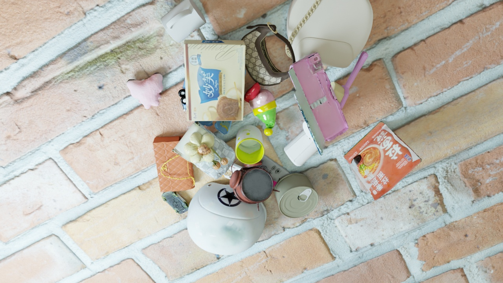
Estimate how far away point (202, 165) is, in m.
0.982
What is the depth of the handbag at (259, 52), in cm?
94.7
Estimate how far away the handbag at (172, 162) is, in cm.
111.3
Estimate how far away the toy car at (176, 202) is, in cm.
118.0
